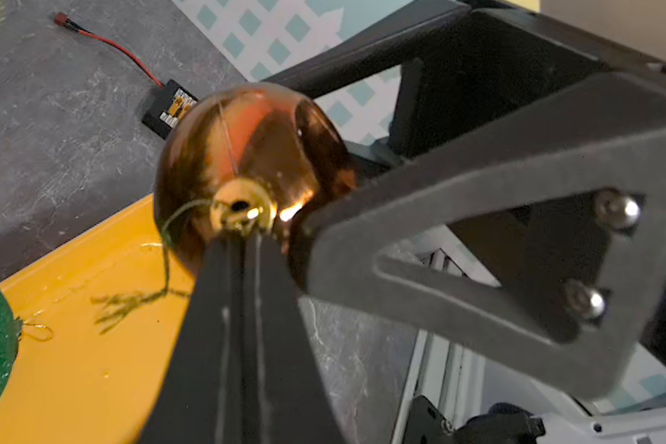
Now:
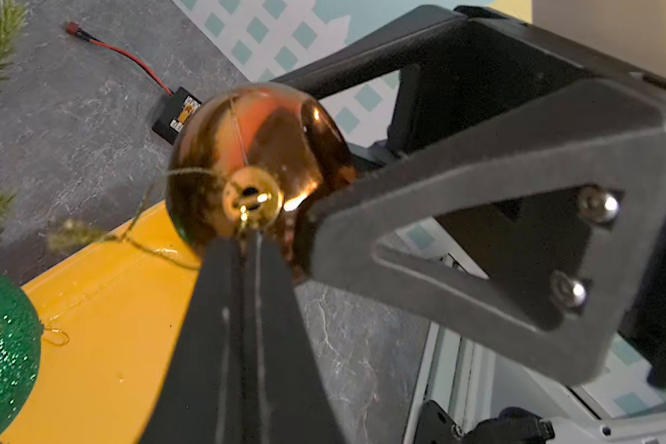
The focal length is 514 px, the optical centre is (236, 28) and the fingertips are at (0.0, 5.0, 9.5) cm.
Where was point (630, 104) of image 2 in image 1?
[651, 100]
